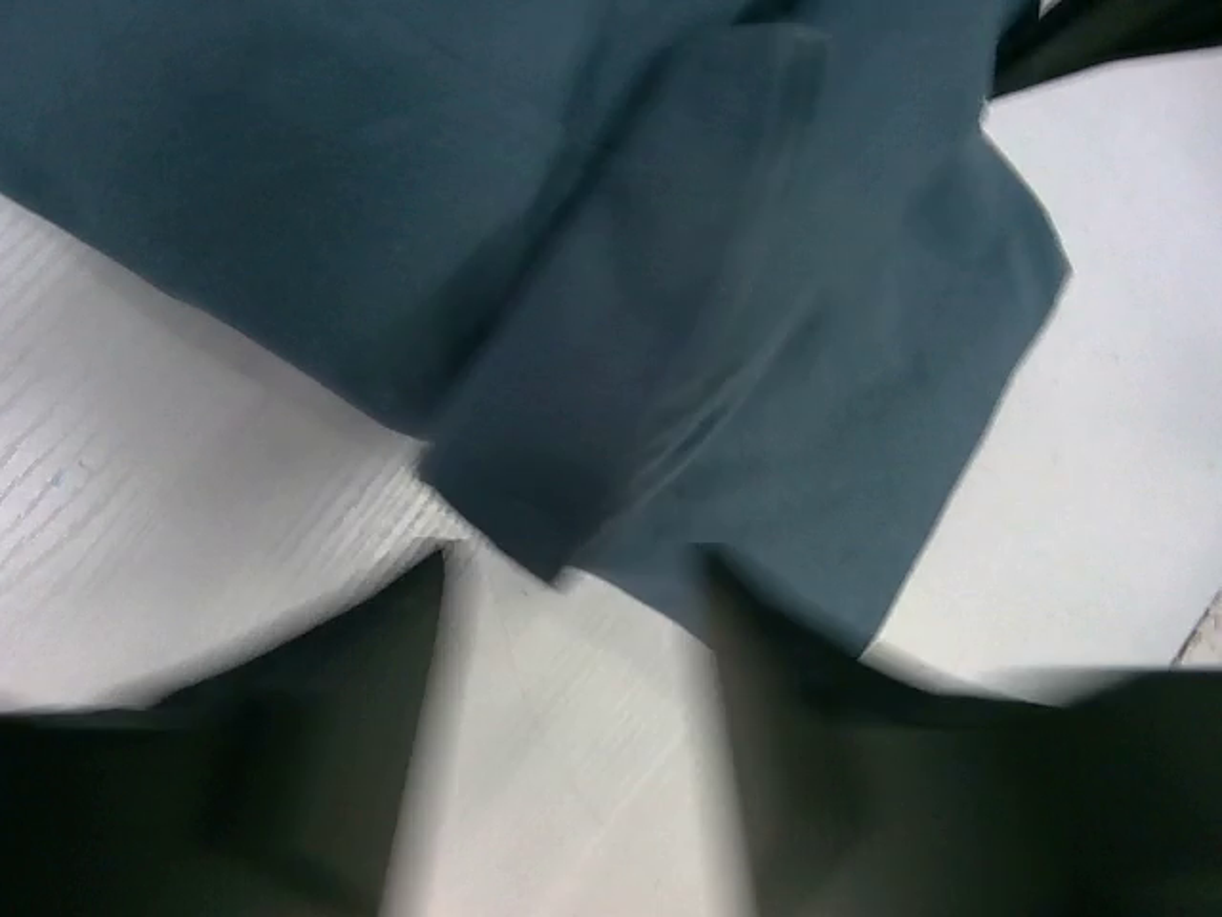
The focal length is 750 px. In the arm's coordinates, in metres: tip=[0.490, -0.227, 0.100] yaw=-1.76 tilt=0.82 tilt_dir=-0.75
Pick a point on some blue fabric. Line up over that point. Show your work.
Blue fabric: pixel (694, 268)
Going straight down, the gripper lands at: (515, 518)
Offset right in the picture ≈ 0.040 m
Offset up in the picture ≈ 0.058 m
Picture right, in the arm's axes = (cos(yaw), sin(yaw)) = (cos(-1.76), sin(-1.76)) = (-0.188, -0.982)
Picture up, in the arm's axes = (-sin(yaw), cos(yaw)) = (0.982, -0.188)
Move = offset right · picture right + offset up · picture up = 0.040 · (-0.188, -0.982) + 0.058 · (0.982, -0.188) = (0.049, -0.050) m
Target = tip + move = (0.490, -0.227) + (0.049, -0.050) = (0.539, -0.277) m
Distance to move = √(0.049² + (-0.050)²) = 0.070 m
Lined up already (within 0.02 m)? 0.070 ≥ 0.02, so no
